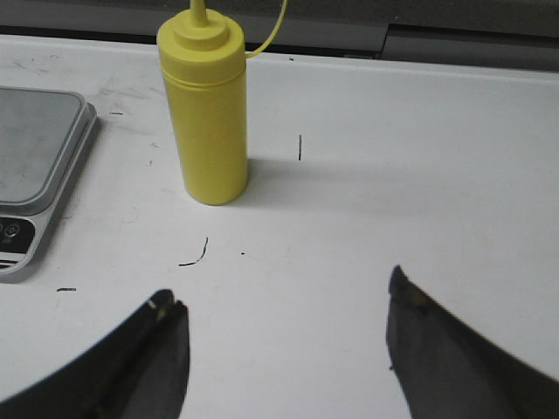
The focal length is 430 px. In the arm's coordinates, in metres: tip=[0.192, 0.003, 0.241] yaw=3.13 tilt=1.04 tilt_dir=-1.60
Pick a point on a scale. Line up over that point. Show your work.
Scale: pixel (47, 126)
Where the gripper would land: below the image
Gap right in the image ≈ -0.220 m
Gap up in the image ≈ 0.266 m
Image right, in the arm's axes = (cos(yaw), sin(yaw)) = (cos(3.13), sin(3.13)) = (-1.000, 0.012)
Image up, in the arm's axes = (-sin(yaw), cos(yaw)) = (-0.012, -1.000)
Move = gap right × image right + gap up × image up = -0.220 × (-1.000, 0.012) + 0.266 × (-0.012, -1.000) = (0.217, -0.269) m
New position = tip + move = (0.192, 0.003) + (0.217, -0.269) = (0.409, -0.266) m
Length of the move = √(0.217² + (-0.269)²) = 0.346 m
Lined up before the move (within 0.02 m)? 0.346 ≥ 0.02, so no
